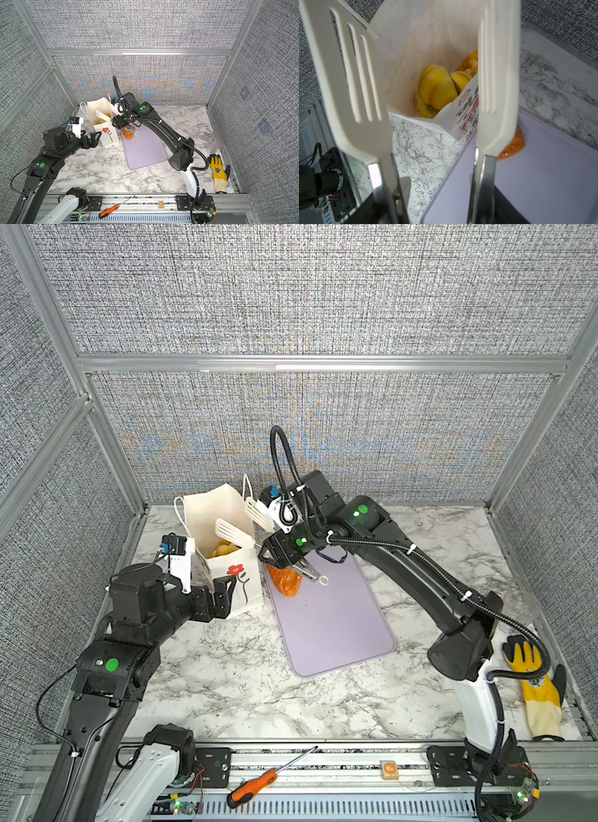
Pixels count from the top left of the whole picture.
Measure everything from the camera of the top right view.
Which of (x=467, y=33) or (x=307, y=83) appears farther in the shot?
(x=307, y=83)

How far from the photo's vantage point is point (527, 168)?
313 mm

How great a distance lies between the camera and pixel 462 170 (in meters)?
0.33

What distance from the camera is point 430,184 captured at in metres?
0.34

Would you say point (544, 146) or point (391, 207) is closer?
point (391, 207)

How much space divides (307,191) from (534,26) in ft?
2.41

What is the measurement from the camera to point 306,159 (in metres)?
0.41

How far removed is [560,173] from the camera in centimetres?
30.3

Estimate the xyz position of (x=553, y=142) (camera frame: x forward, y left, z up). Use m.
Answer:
(0.318, -0.241, -0.066)

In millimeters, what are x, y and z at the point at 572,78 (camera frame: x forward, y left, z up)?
(350, -315, 80)

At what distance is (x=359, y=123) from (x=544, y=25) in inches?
21.34

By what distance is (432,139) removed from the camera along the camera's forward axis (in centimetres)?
36.6

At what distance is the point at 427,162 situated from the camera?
0.35 meters

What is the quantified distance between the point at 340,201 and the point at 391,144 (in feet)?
1.52

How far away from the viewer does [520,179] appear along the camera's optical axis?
310 millimetres

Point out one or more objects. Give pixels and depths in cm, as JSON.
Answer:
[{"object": "black motor housing", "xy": [327, 182], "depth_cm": 33.1}]

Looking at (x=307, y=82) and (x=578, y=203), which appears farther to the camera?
(x=307, y=82)

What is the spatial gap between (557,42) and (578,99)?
0.543 ft
